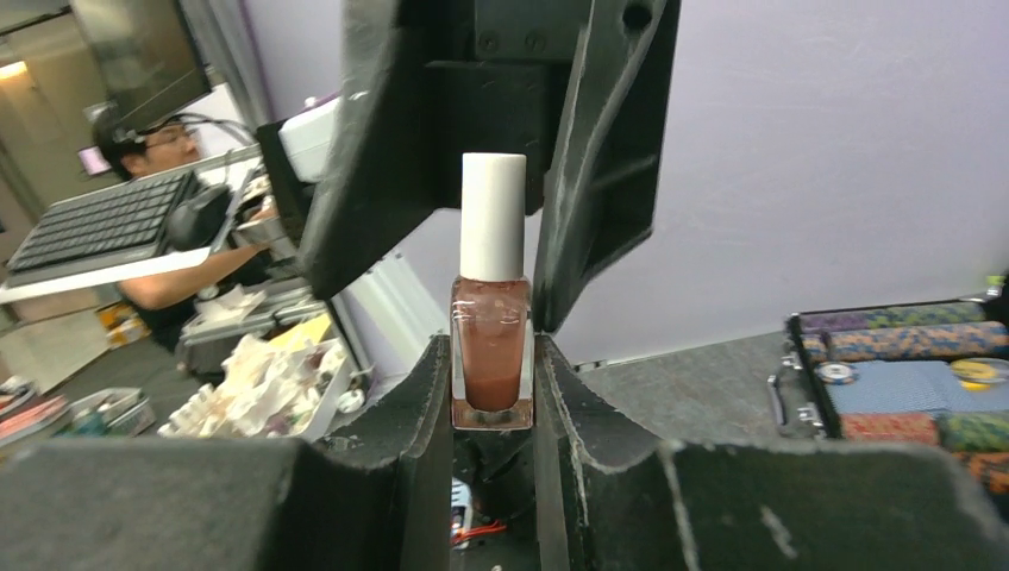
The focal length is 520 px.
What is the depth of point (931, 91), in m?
0.636
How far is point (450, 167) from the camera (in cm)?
18.1
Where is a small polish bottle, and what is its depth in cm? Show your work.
Position in the image: (492, 332)
Opposite edges: (487, 153), (493, 429)
Size in pixels = sqrt((493 - 487)**2 + (429 - 153)**2) = 276 px
Physical size ~ 6.5 cm
Depth = focal length * physical size / size in pixels = 520 * 6.5 / 276 = 12.2 cm
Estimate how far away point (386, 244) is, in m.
0.150
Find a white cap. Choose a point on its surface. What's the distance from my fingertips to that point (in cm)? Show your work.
Where the fingertips would meet: pixel (496, 345), depth ~ 15.0 cm
White cap: pixel (492, 238), depth ~ 11.9 cm
Ahead = object depth - fingertip depth = 11.9 - 15.0 = -3.1 cm
Right of the fingertips ~ -0.1 cm
Down from the fingertips ~ -2.8 cm
Distance = sqrt(ahead**2 + right**2 + down**2) = sqrt((-3.1)**2 + (-0.1)**2 + (-2.8)**2) = 4.2 cm
